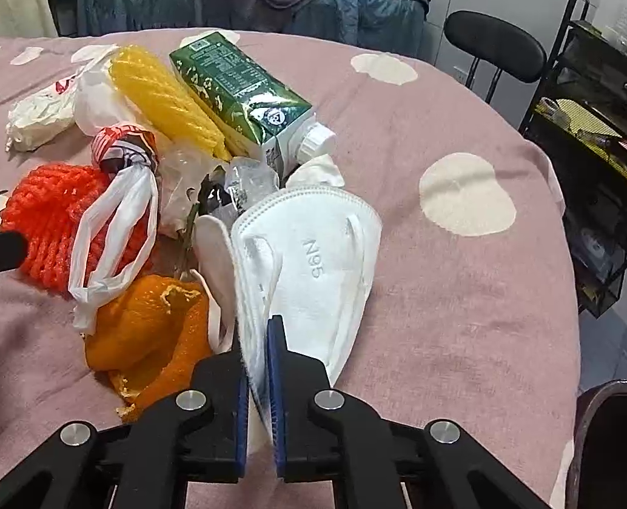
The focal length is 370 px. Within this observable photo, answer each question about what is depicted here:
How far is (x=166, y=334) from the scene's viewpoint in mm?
142

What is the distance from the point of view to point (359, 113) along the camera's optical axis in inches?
10.51

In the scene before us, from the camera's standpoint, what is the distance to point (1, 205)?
0.613ft

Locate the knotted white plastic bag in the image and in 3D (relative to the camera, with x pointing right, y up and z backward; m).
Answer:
[119, 220], at (-0.081, 0.014, -0.141)

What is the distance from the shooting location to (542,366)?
0.156m

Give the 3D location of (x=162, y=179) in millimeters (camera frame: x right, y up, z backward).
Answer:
(-72, 36, -167)

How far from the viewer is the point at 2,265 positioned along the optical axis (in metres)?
0.123

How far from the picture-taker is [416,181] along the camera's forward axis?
228 mm

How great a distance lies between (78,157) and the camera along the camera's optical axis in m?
0.231

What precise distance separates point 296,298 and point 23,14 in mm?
1546

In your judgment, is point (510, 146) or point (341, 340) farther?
point (510, 146)

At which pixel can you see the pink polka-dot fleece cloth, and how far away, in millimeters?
[470, 330], 168 millimeters

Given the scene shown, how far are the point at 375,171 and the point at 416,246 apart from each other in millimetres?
60

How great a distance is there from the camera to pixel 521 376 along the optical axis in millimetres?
151

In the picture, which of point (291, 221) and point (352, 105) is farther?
point (352, 105)

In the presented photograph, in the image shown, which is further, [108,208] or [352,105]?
[352,105]

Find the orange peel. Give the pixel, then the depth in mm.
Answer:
(155, 330), 138 mm

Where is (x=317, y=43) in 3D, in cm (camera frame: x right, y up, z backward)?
(1.1, 23.1, -36.5)

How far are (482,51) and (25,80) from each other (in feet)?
3.306
